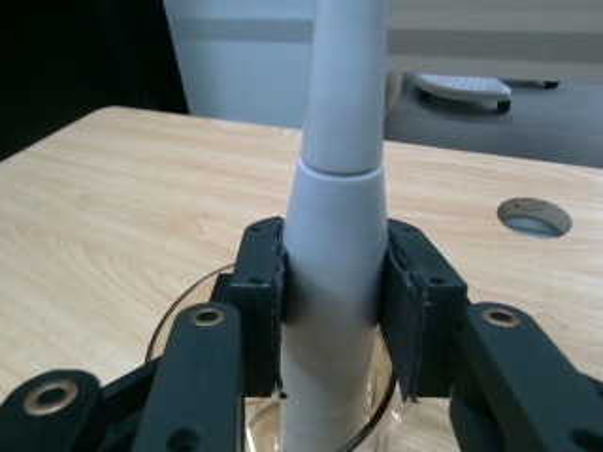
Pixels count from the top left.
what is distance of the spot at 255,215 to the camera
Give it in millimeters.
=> 341
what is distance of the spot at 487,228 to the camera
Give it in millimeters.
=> 301
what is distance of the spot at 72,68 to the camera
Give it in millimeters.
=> 1281
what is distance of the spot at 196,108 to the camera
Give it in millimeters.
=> 1663
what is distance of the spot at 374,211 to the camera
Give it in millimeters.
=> 84
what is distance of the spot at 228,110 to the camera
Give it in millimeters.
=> 1600
